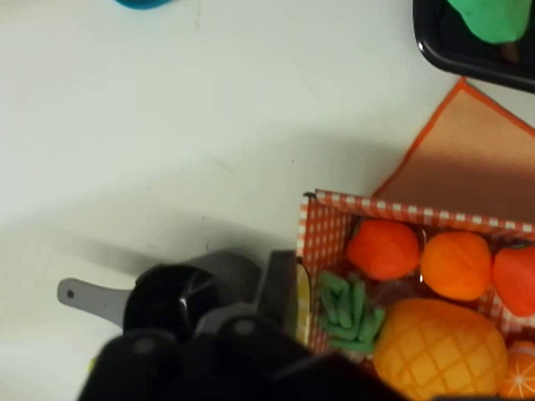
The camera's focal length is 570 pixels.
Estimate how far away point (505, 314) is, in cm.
46.6
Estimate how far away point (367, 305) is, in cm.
43.6
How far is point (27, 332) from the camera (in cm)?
59.2
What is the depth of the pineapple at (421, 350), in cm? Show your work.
Real size ~ 9.6 cm
Edges: (374, 350), (506, 350)
Size in the image = 506 - 374 = 132 px
Distance from the camera = focal length * real size / size in the image = 570 * 9.6 / 132 = 41.5 cm
